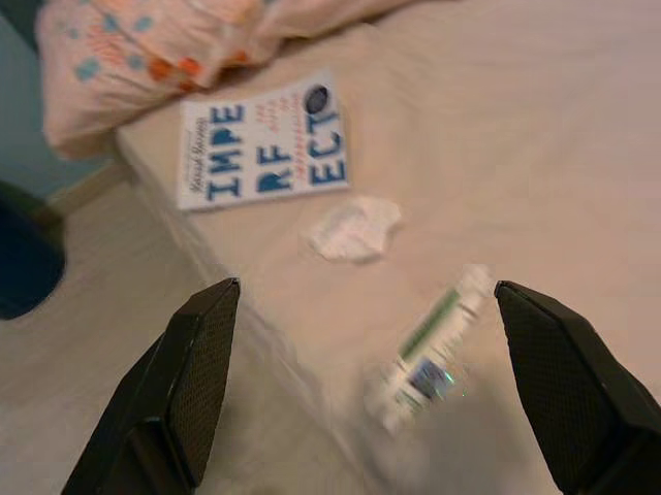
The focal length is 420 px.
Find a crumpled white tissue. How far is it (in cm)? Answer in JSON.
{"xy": [356, 228], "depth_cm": 38.4}
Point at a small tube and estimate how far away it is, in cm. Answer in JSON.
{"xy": [430, 345], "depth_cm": 30.2}
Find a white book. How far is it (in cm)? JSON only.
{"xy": [264, 153], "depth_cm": 45.7}
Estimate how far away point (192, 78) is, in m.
0.56
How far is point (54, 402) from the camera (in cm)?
85.8
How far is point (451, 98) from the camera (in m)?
0.47
